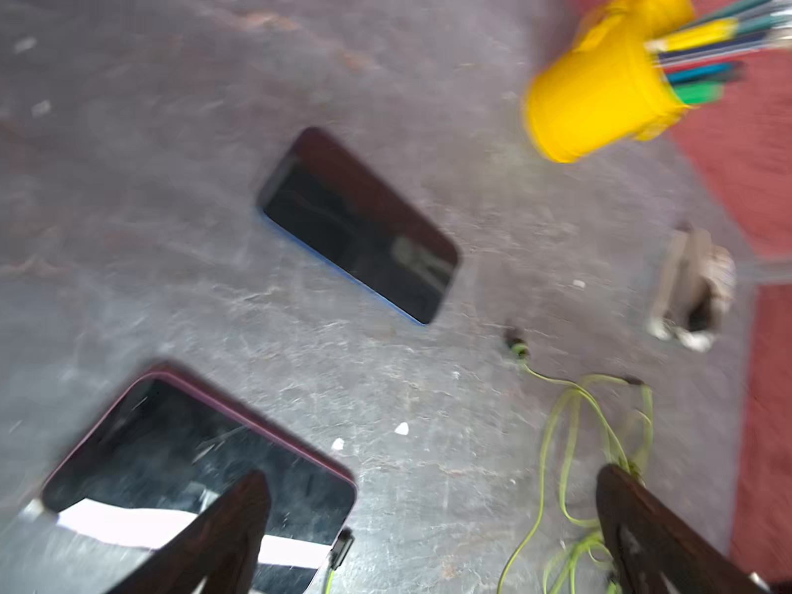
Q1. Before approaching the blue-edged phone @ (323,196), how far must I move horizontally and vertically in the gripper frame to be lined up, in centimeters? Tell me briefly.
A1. The gripper should go 7 cm left and 4 cm up.

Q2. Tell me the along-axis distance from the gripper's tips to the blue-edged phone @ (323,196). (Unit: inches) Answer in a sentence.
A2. The fingertips would draw level with the blue-edged phone @ (323,196) after a forward move of 6 in.

